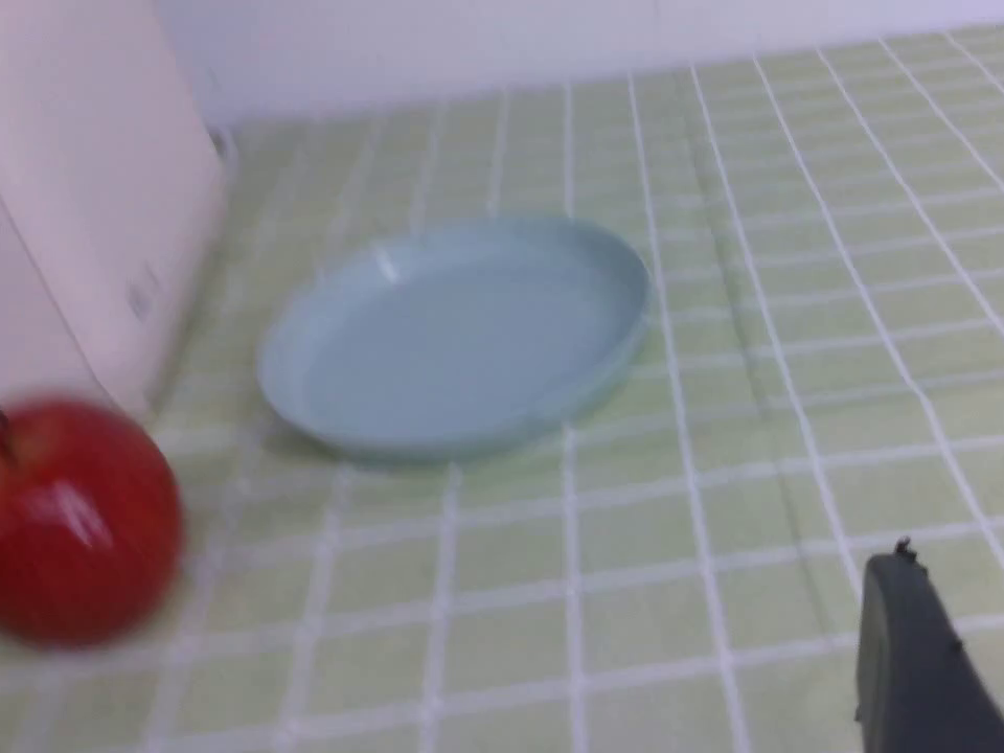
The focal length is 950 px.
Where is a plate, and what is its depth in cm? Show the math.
Location: (454, 336)
Opposite edges: (263, 391), (650, 292)
Size in pixels = √((650 − 263)² + (391 − 292)²) = 399 px
Real size ≈ 18.4 cm
Depth = focal length × real size ÷ size in pixels = 950 × 18.4 ÷ 399 = 43.8 cm
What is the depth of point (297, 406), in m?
0.433
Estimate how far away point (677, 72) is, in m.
0.749
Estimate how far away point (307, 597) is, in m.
0.349
